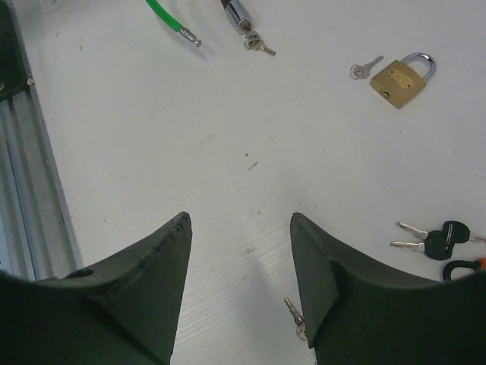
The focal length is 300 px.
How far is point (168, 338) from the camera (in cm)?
10.5
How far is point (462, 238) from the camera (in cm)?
29.0
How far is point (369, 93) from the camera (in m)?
0.357
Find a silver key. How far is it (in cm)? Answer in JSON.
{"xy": [289, 303], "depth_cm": 30.2}
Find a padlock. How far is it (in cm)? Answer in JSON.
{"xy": [397, 83], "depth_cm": 33.8}
